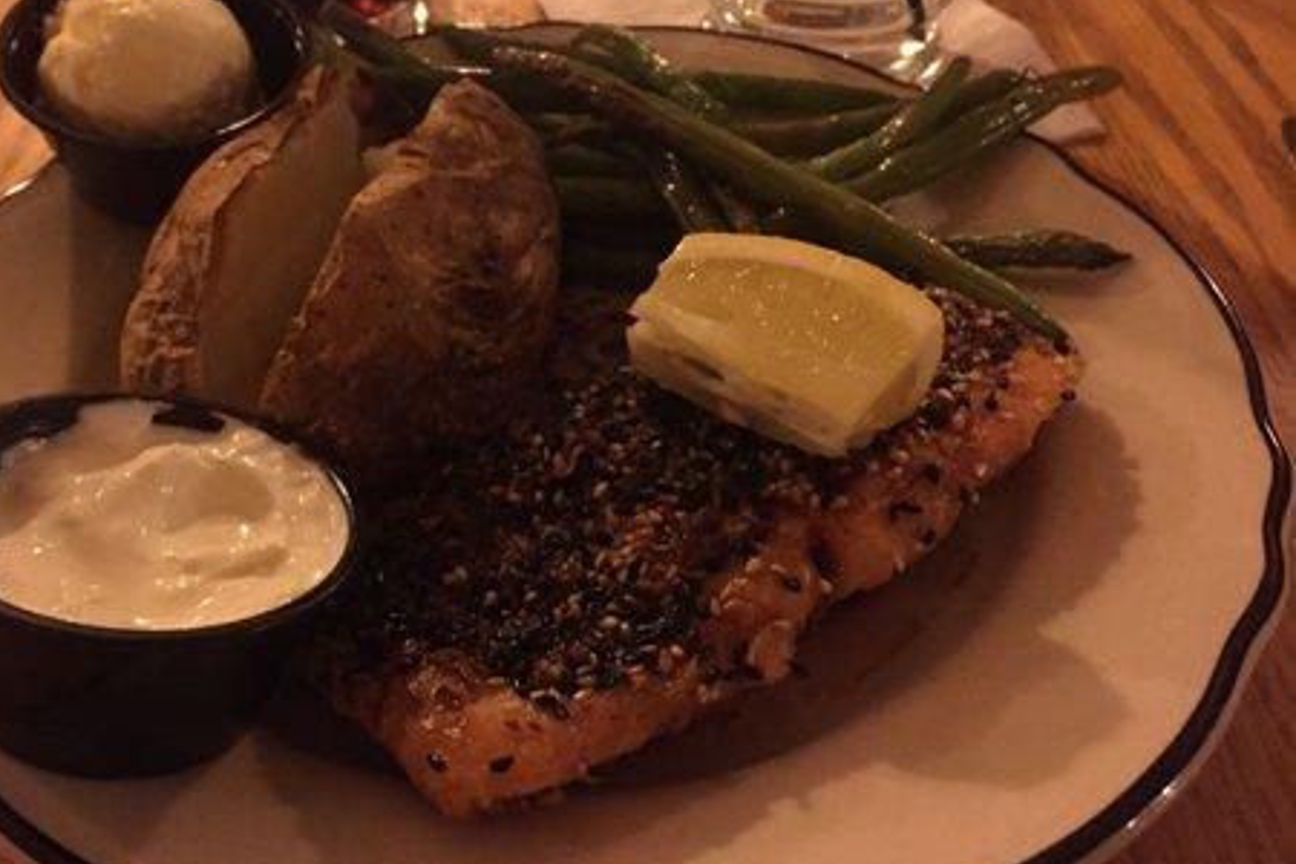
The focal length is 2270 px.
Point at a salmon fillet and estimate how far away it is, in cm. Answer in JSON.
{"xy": [643, 563], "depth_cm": 39.7}
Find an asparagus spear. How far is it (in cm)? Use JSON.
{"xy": [787, 188], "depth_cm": 46.3}
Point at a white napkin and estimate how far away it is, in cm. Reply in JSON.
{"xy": [692, 7], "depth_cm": 60.5}
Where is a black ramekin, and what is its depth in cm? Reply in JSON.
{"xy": [79, 660], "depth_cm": 35.0}
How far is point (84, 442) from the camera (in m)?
0.385
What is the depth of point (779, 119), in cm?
50.7
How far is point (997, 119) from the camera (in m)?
0.485
